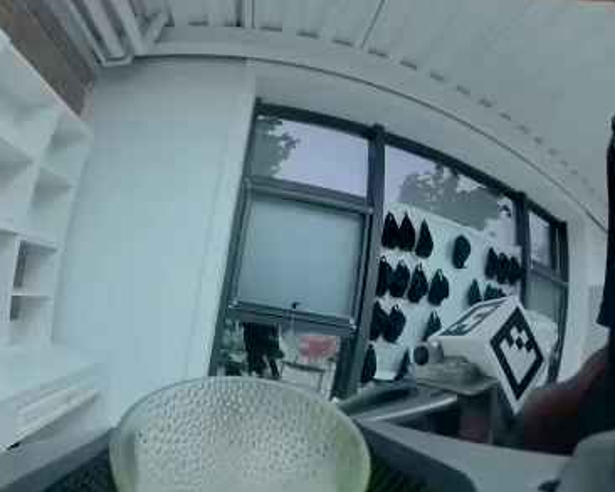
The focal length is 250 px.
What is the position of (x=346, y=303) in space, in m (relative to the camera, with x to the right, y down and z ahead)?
(0.271, 0.370, 1.700)

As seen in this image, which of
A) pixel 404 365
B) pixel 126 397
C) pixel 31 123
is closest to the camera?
pixel 31 123

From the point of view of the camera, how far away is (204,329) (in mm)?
1132

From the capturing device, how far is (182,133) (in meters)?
1.351

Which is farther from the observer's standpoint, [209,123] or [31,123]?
[209,123]

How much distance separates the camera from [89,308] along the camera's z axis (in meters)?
0.985

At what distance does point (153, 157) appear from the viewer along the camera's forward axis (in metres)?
1.274

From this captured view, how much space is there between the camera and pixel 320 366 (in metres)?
1.641

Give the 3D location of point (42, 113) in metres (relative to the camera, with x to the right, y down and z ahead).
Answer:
(-1.104, -0.705, 0.730)

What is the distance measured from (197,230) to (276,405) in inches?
50.98

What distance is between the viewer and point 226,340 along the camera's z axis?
147.5cm

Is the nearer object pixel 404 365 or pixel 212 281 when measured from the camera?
pixel 212 281

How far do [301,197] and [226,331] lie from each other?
39.62 inches

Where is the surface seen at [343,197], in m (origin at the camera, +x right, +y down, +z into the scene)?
(0.244, -0.327, 1.784)

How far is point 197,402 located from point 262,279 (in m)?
1.533

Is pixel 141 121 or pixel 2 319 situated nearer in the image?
pixel 2 319

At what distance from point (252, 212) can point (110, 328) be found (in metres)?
1.128

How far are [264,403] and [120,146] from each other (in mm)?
1703

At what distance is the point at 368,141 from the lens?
6.740 ft

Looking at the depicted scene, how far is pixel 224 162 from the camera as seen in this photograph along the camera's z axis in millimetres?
1367

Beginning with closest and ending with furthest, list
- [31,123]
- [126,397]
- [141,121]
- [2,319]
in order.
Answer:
[2,319] < [31,123] < [126,397] < [141,121]

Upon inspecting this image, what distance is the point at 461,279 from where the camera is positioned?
6.596ft

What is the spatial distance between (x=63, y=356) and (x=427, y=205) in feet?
8.223
